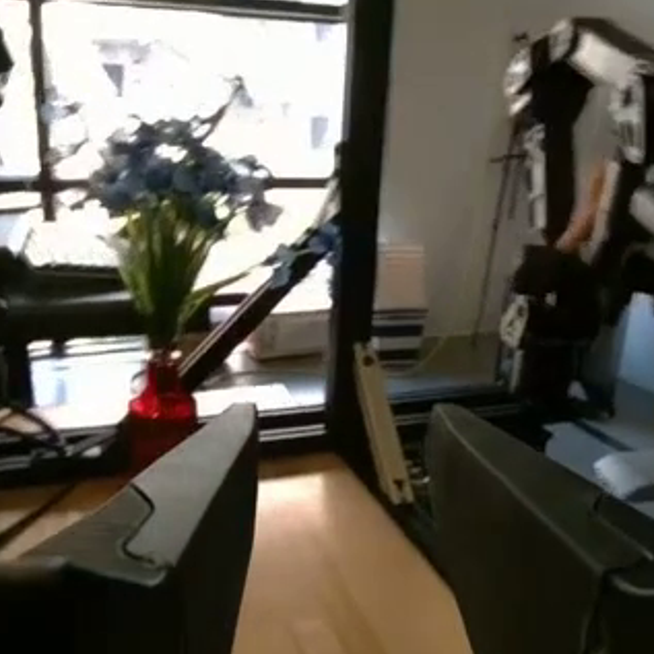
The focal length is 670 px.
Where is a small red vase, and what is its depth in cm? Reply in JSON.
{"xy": [164, 413], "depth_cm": 60.6}
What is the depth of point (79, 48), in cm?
301.9
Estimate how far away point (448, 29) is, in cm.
326.2
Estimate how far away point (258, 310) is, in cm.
60.8
